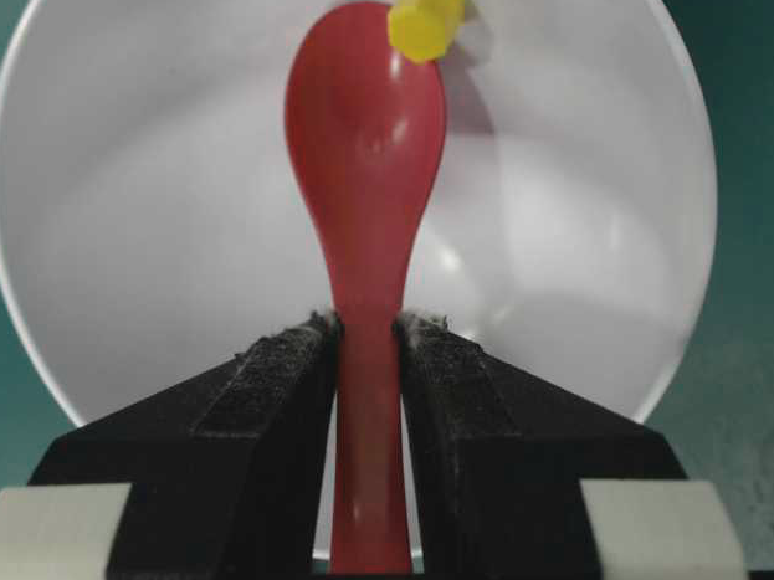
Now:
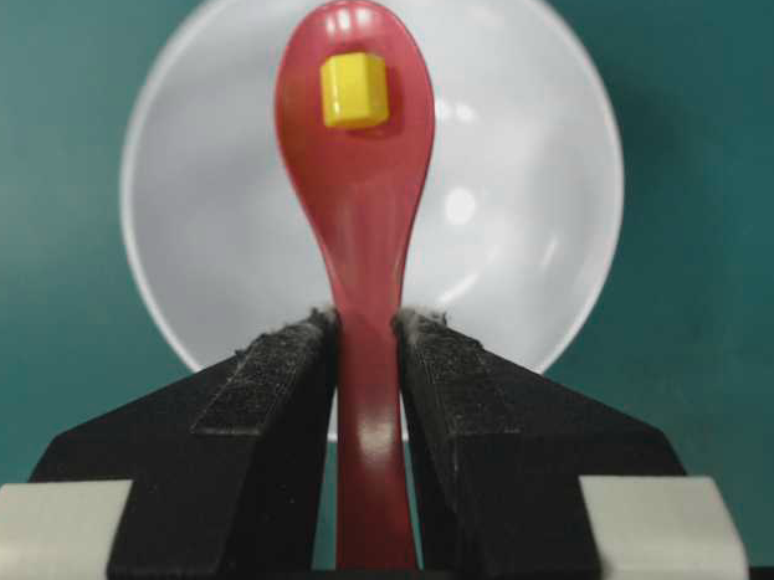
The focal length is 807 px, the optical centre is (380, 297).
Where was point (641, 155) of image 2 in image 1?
[740, 59]
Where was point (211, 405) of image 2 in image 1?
on the gripper
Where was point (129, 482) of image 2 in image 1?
on the gripper
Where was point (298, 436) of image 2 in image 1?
on the gripper
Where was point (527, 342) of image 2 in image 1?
hidden
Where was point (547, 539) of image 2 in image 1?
on the gripper
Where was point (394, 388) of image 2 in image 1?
moved
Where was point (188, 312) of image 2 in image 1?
[106, 379]
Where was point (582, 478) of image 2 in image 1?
on the gripper
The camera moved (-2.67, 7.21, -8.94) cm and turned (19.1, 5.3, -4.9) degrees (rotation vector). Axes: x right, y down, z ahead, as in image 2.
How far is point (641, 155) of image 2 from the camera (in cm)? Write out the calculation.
Match in image 1: (740, 59)
Lens distortion: small
With the camera's turn undone = (740, 59) rotated by (-19.1, -5.3, 4.9) degrees = (650, 364)
Disparity in y = 364 − 155 = 209 px
Pixels from centre = 364 − 297 = 67 px
Depth = (focal length × move down − pixels from centre × move ahead) / disparity = (807 × 7.21 − 67 × (-8.94)) / 209 = (5818.47 − (-598.98)) / 209 = 6417.45 / 209 = 30.7 cm
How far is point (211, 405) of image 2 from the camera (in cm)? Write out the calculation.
Match in image 1: it moves with the camera, so can't triangulate
Depth ≈ 9.8 cm
